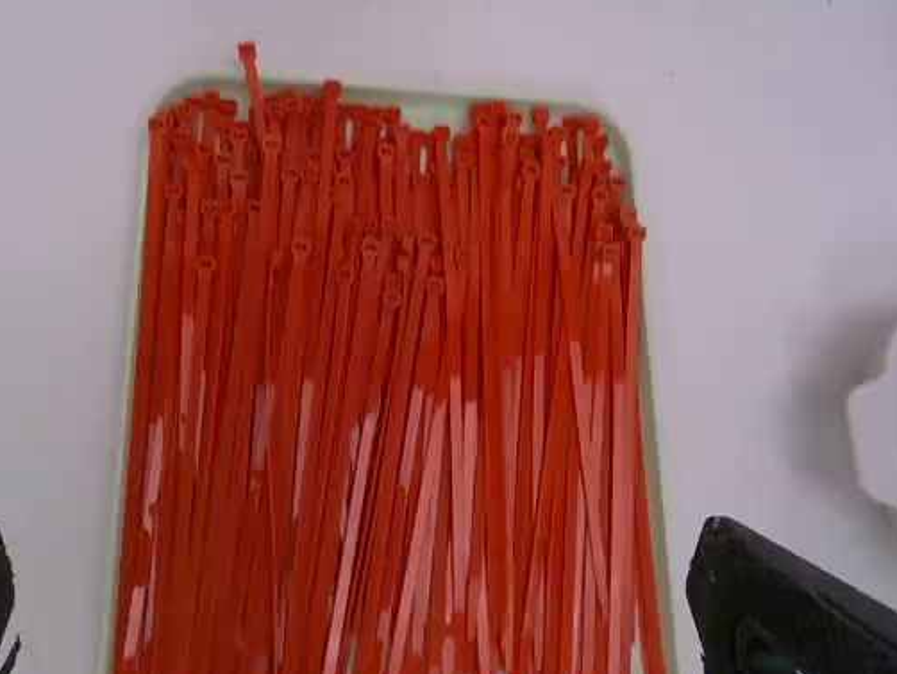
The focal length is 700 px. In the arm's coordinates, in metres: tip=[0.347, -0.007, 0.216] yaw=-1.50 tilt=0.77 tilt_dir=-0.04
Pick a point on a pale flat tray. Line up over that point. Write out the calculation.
Pale flat tray: pixel (637, 165)
Going straight down, the gripper lands at: (298, 535)
Gap right in the picture: about 0.193 m
Gap up in the picture: about 0.201 m
Picture right, in the arm's axes = (cos(yaw), sin(yaw)) = (cos(-1.50), sin(-1.50)) = (0.071, -0.997)
Picture up, in the arm's axes = (-sin(yaw), cos(yaw)) = (0.997, 0.071)
Move = gap right * picture right + gap up * picture up = 0.193 * (0.071, -0.997) + 0.201 * (0.997, 0.071) = (0.214, -0.178) m
New position = tip + move = (0.347, -0.007) + (0.214, -0.178) = (0.561, -0.185) m
Length of the move = sqrt(0.214^2 + (-0.178)^2) = 0.278 m
Lined up before the move (within 0.02 m)? 0.278 >= 0.02, so no
